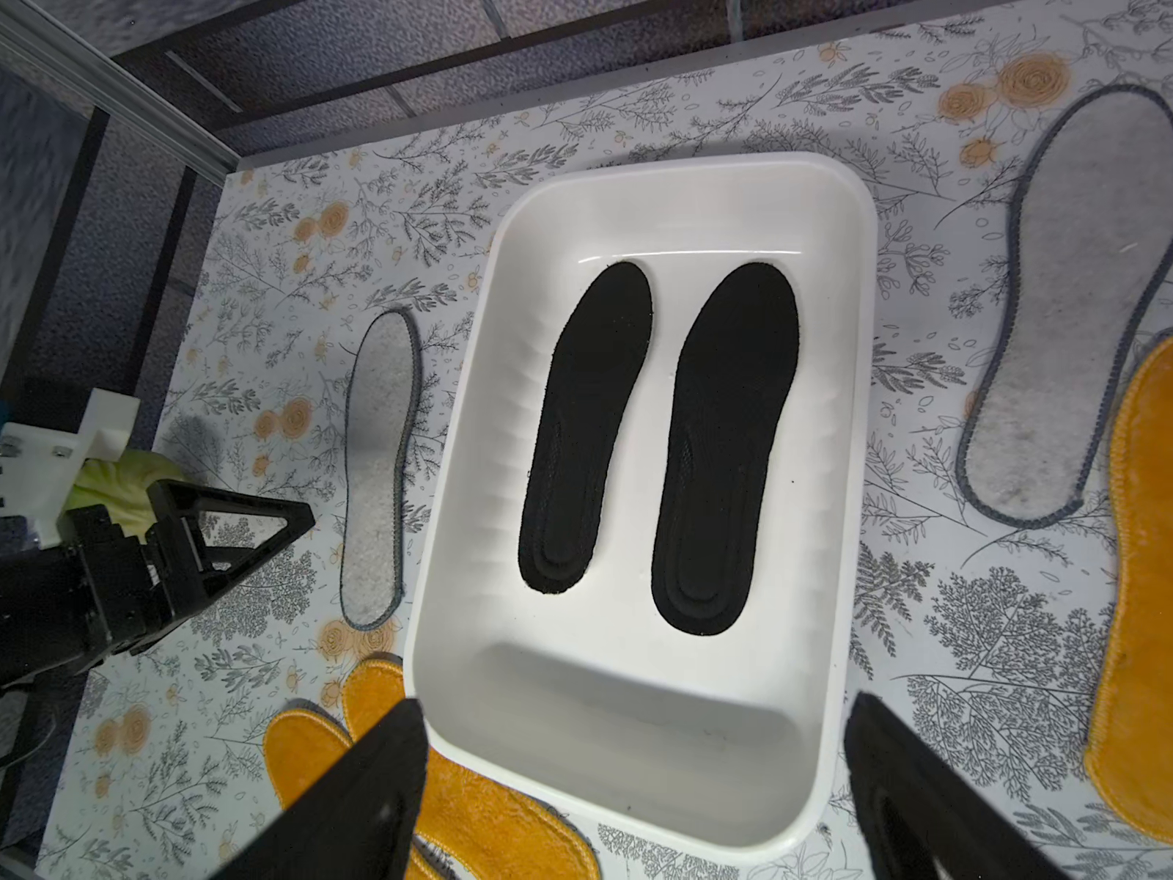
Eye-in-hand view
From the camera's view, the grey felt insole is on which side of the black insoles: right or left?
Right
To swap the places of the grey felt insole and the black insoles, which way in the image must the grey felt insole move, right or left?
Left
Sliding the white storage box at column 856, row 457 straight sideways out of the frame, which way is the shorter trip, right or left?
Right
